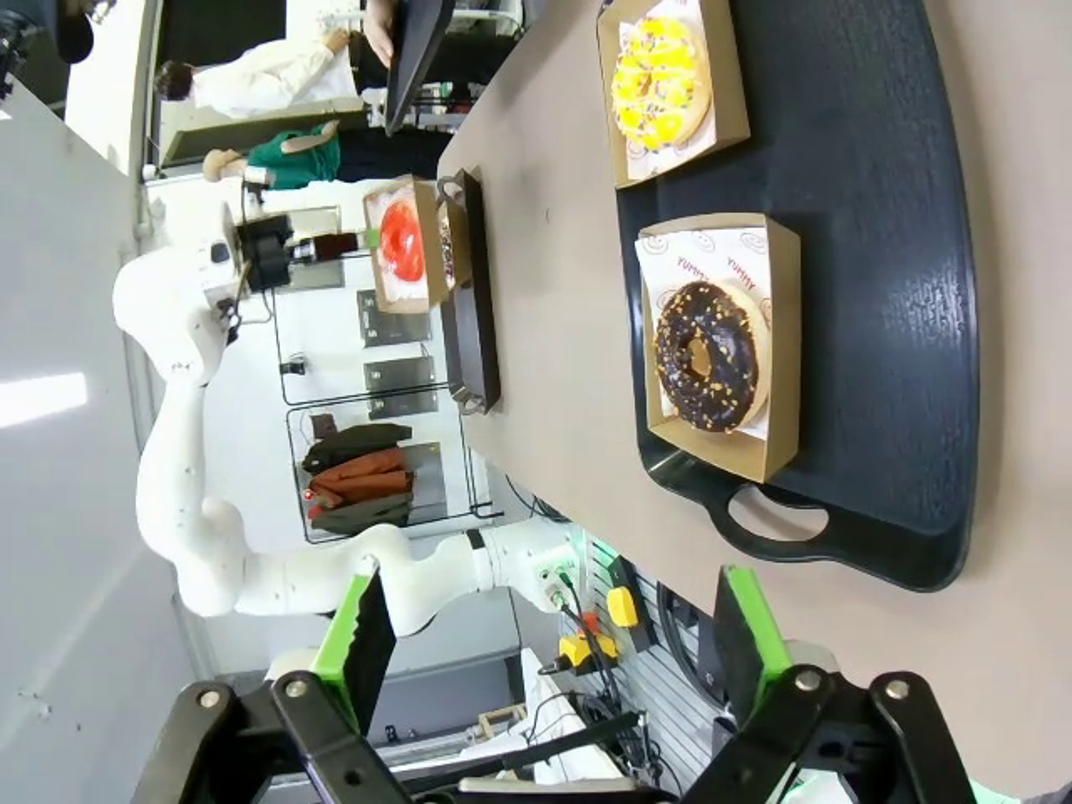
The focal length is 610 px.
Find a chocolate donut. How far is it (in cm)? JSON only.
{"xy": [706, 319], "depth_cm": 34.4}
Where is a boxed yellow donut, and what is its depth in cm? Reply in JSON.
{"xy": [667, 54], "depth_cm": 32.6}
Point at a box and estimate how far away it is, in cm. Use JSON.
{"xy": [749, 456], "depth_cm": 33.2}
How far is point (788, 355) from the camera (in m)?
0.308
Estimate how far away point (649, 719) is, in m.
0.897
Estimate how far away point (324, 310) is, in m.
4.206
